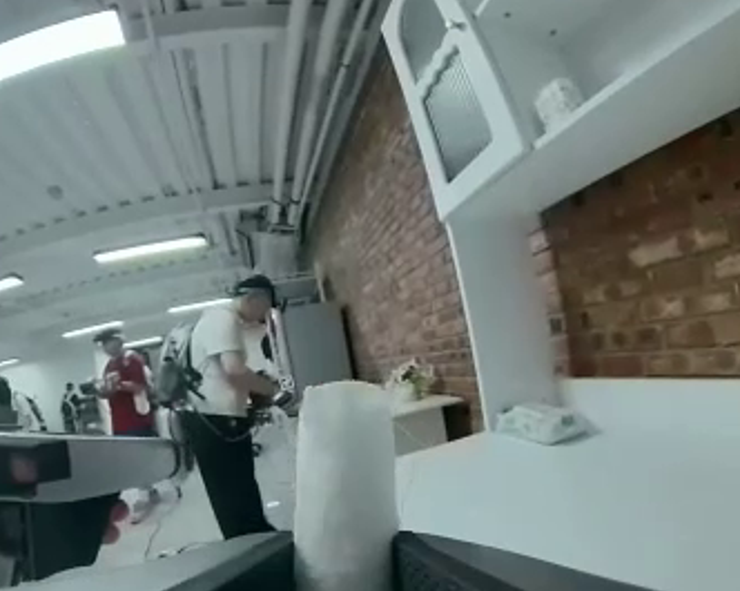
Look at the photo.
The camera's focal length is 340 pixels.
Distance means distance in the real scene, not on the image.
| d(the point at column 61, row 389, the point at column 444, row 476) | 475.6 centimeters |
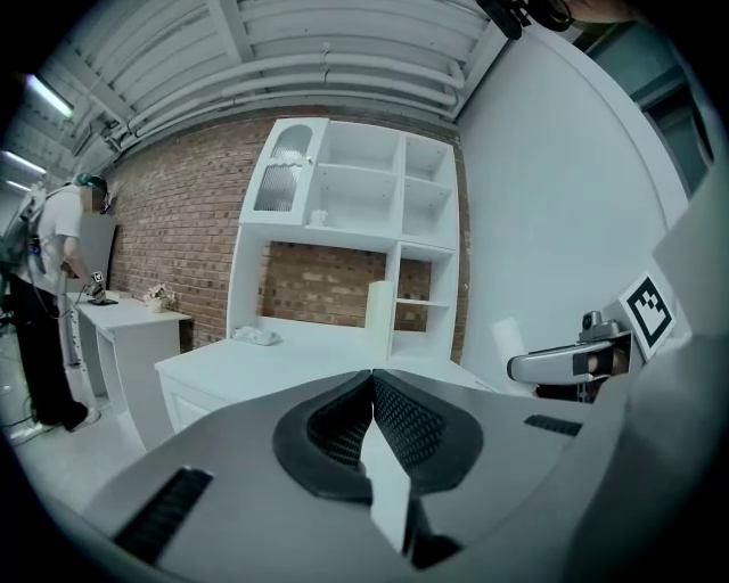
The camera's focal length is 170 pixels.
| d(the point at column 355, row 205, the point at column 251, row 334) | 84.6 centimeters |
